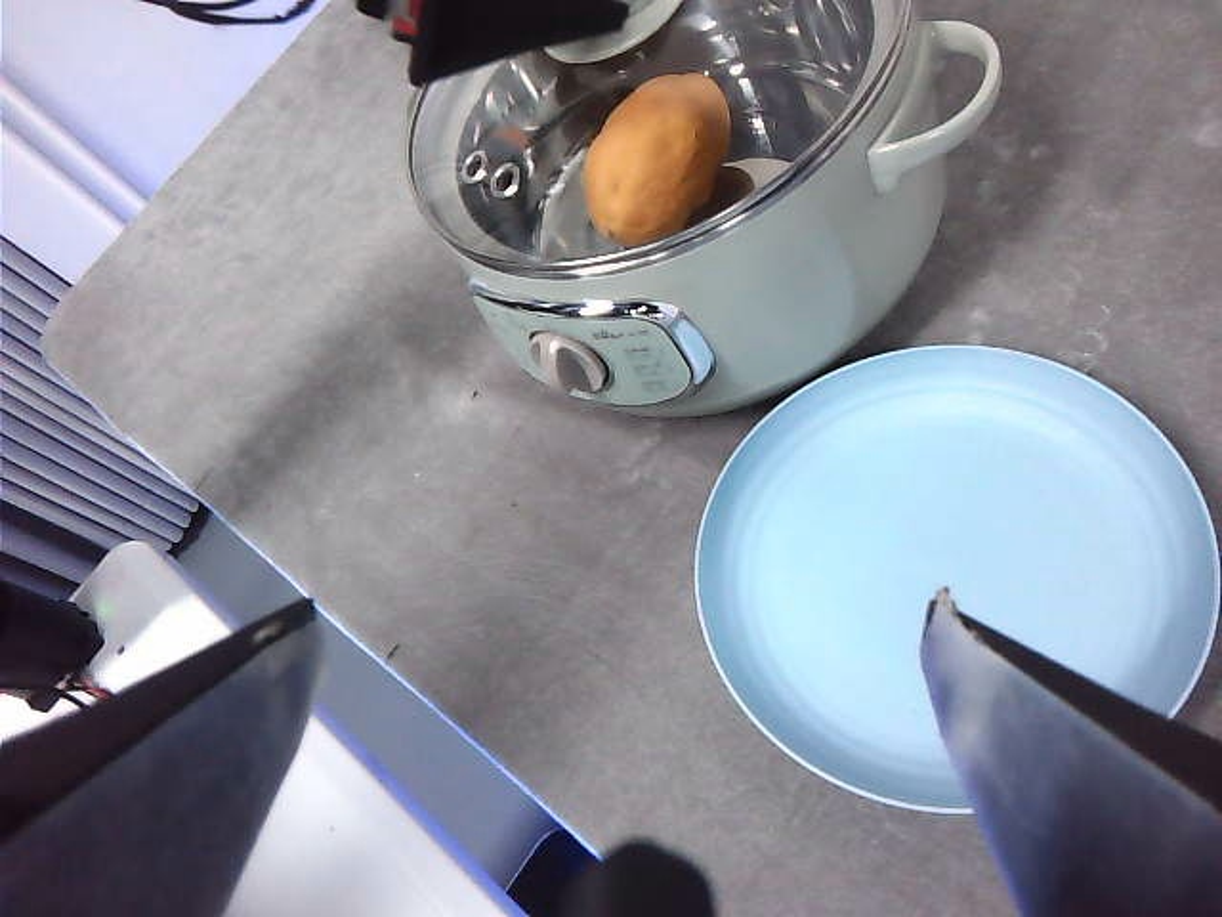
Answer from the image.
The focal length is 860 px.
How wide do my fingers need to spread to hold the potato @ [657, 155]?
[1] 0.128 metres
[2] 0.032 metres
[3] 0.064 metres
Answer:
3
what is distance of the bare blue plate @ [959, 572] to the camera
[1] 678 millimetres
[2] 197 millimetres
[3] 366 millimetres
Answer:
3
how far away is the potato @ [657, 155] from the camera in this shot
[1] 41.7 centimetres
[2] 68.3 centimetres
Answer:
1
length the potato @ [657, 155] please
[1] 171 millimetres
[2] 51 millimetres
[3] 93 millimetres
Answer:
3
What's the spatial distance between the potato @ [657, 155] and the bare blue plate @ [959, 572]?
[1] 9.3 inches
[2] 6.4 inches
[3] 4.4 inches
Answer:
1
